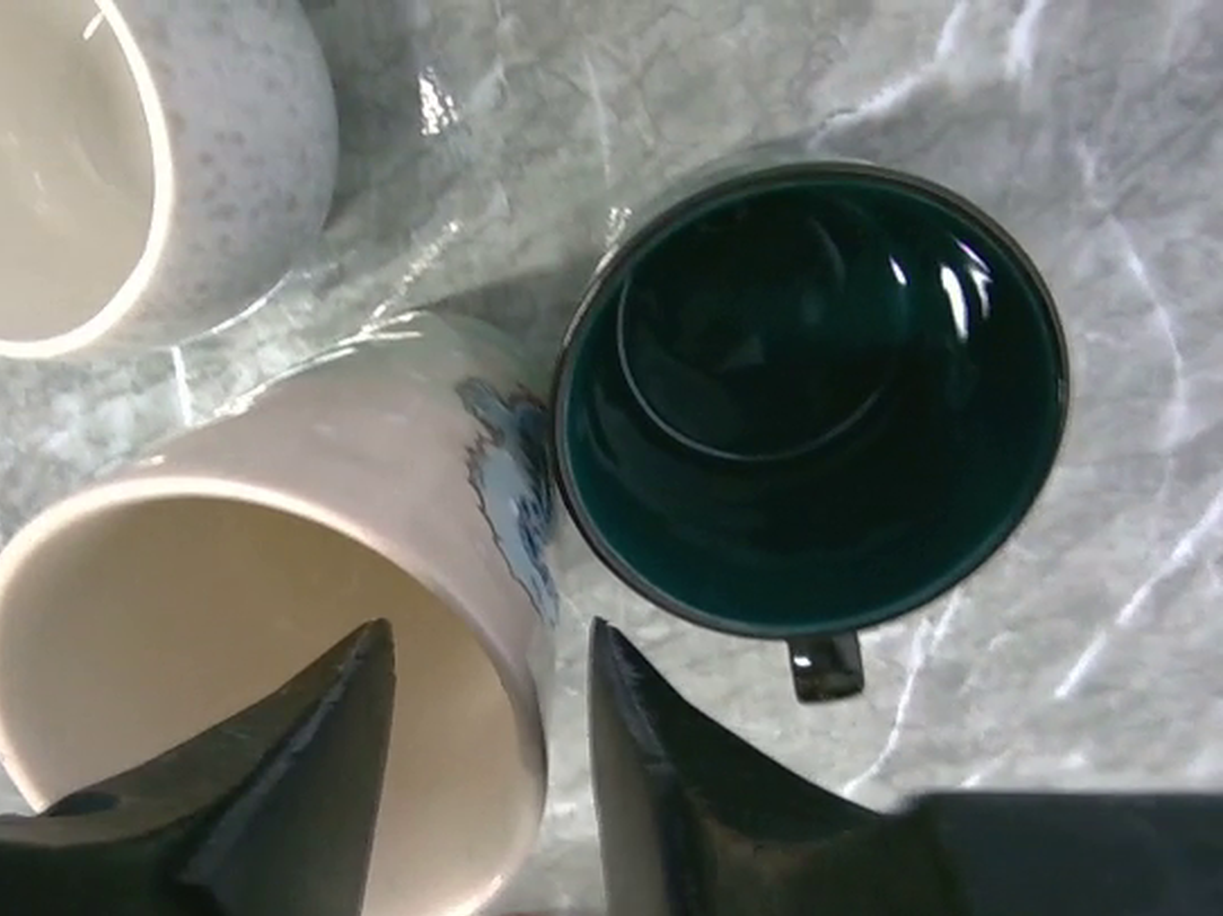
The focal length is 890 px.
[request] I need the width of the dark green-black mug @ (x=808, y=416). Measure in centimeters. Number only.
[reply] 8.8
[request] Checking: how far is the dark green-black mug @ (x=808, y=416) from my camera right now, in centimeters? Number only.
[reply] 23.0
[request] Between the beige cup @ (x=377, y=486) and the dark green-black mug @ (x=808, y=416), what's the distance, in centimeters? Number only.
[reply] 14.3
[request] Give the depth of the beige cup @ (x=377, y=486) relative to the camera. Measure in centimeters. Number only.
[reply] 12.7
